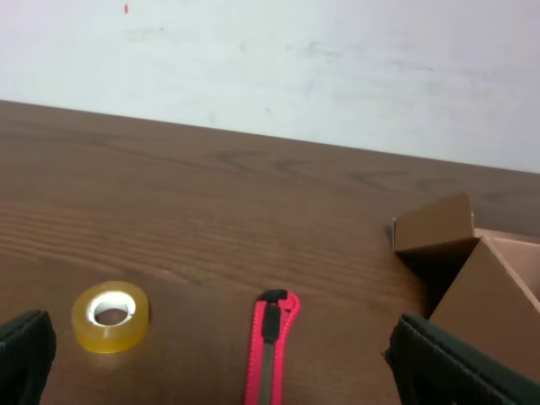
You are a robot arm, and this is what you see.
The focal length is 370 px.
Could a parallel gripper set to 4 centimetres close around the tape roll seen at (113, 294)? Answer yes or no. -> no
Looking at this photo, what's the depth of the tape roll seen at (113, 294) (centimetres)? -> 28.9 centimetres
